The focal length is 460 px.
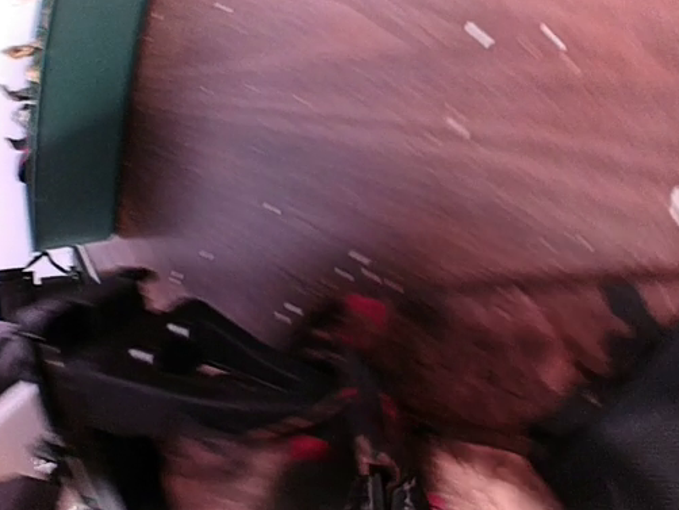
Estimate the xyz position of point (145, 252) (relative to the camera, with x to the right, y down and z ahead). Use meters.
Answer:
(-0.149, -0.002, 0.331)

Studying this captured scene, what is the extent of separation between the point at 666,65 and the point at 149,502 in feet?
0.631

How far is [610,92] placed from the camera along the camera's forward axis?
84mm

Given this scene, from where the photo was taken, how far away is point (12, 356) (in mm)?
152

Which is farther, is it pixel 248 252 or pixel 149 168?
pixel 149 168

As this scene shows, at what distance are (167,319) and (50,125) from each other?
251 millimetres

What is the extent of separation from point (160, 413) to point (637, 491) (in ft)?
0.412

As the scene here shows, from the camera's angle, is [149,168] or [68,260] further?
[68,260]

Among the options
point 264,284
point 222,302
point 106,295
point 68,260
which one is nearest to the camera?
point 106,295

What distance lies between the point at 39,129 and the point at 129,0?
11.9cm

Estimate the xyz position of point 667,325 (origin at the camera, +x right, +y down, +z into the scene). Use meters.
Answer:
(0.069, 0.015, 0.079)

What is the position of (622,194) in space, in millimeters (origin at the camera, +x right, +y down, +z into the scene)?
(60, -13, 85)

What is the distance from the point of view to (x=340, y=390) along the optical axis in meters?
0.130

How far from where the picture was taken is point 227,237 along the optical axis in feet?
0.722

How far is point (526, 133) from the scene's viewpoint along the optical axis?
0.101 metres

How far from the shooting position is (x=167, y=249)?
11.49 inches

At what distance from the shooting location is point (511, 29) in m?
0.100

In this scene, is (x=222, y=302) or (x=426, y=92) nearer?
(x=426, y=92)

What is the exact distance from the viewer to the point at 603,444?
9.1 cm

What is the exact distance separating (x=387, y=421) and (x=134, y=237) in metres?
0.299

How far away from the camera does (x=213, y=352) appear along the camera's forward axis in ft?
0.514

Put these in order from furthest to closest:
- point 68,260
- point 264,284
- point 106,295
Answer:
point 68,260
point 264,284
point 106,295
